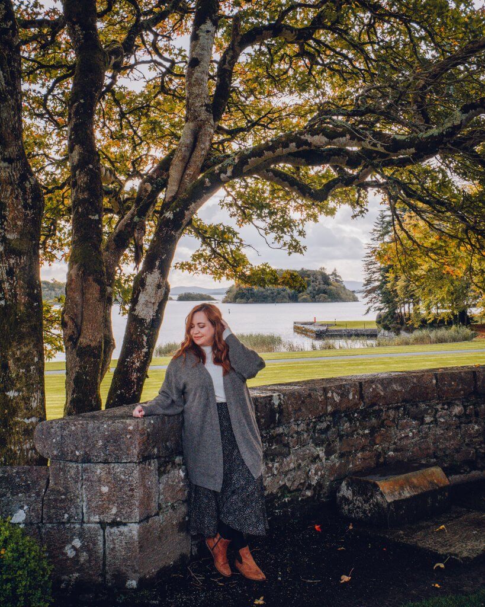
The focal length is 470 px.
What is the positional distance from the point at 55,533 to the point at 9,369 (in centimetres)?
135

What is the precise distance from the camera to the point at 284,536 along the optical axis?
4020 millimetres

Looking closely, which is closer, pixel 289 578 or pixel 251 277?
pixel 289 578

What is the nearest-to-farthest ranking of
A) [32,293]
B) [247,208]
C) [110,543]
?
[110,543] → [32,293] → [247,208]

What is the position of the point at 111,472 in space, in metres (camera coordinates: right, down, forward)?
(-0.88, 1.14, 3.18)

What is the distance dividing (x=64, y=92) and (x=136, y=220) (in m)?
3.82

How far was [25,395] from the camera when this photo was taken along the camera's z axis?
388cm

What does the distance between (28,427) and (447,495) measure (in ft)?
12.6

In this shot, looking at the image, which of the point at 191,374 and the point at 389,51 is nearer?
the point at 191,374

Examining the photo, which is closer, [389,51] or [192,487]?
[192,487]

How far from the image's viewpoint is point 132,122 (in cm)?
984

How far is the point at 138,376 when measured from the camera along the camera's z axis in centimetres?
497

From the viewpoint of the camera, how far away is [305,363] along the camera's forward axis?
16.6 meters

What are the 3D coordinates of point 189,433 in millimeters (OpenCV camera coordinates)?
(-386, 953, 3467)

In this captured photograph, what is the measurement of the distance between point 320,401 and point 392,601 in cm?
171

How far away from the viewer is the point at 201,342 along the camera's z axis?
3.65 meters

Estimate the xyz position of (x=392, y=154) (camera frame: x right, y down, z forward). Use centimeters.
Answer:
(157, -155, 493)

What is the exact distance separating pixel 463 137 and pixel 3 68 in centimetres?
452

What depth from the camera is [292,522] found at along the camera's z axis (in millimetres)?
4223

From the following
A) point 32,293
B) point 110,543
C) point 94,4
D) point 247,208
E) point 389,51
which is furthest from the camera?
point 247,208

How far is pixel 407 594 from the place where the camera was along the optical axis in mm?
3154

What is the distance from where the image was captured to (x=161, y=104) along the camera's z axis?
30.5 feet

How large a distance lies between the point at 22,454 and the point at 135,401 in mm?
1315
